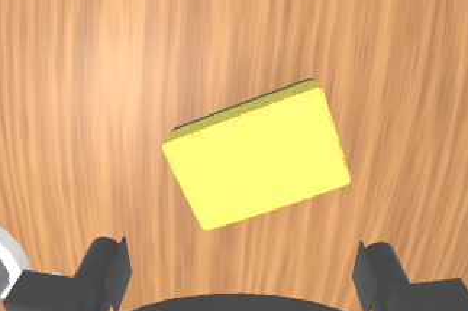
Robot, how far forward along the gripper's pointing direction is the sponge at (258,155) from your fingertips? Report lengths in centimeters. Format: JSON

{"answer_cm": 11.2}

